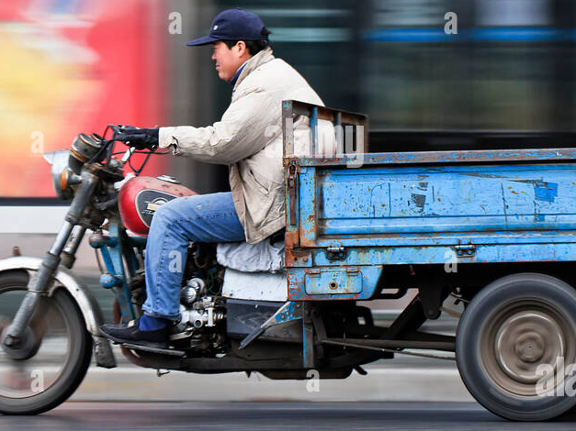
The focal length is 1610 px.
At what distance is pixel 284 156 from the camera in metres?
7.74

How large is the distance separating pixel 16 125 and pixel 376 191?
14.8 ft

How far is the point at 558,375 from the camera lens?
7.65m

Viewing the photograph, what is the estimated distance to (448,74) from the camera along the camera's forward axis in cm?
1082

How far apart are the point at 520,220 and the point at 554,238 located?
0.60ft

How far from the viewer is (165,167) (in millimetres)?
11308

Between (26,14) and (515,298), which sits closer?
(515,298)

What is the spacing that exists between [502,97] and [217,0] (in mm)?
2048

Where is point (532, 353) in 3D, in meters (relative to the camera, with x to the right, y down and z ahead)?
(1.17, 0.66, 7.71)

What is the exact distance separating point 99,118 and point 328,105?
171cm

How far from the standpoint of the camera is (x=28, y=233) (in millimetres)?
11418

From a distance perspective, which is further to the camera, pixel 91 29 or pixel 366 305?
pixel 91 29

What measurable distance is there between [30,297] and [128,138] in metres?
1.00

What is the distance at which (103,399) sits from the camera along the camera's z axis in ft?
31.6

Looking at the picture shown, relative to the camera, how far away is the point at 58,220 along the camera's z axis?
450 inches

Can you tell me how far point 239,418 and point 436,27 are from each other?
363cm

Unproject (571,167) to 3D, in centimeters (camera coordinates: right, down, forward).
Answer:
(134, -23, 755)

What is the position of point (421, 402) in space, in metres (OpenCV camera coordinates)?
(0.79, 1.11, 9.58)

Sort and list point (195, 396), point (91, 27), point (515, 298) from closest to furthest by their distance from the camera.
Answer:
1. point (515, 298)
2. point (195, 396)
3. point (91, 27)

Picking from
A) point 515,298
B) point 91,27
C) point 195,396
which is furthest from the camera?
point 91,27

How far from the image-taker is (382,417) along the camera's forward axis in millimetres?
8365

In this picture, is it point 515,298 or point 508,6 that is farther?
point 508,6

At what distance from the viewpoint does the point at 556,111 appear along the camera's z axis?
35.6ft
